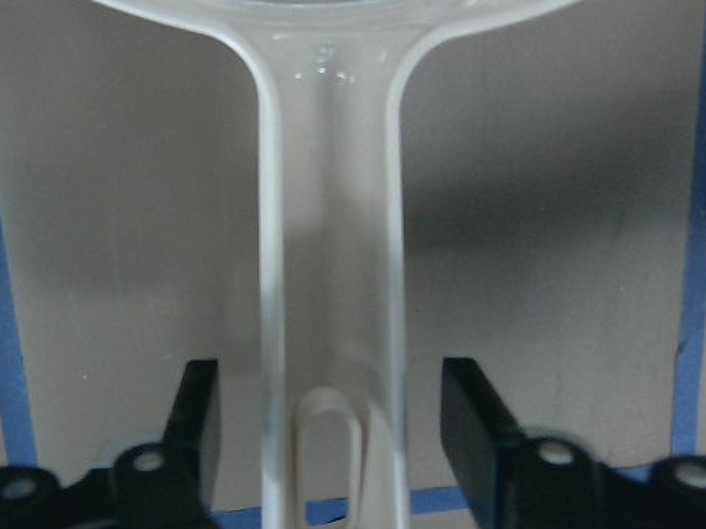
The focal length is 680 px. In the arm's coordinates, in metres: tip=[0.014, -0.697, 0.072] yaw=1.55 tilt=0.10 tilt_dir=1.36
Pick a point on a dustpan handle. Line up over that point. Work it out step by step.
Dustpan handle: at (330, 241)
Going straight down, the gripper lands at: (331, 387)
Gap right in the picture: about 0.002 m
Gap up in the picture: about 0.032 m
Picture right, in the arm's axes = (cos(yaw), sin(yaw)) = (cos(1.55), sin(1.55)) = (0.021, 1.000)
Picture up, in the arm's axes = (-sin(yaw), cos(yaw)) = (-1.000, 0.021)
Move = gap right * picture right + gap up * picture up = 0.002 * (0.021, 1.000) + 0.032 * (-1.000, 0.021) = (-0.032, 0.003) m
Target = tip + move = (0.014, -0.697) + (-0.032, 0.003) = (-0.018, -0.694) m
Length of the move = sqrt((-0.032)^2 + 0.003^2) = 0.032 m
Lined up to begin with (within 0.02 m)? 0.032 >= 0.02, so no
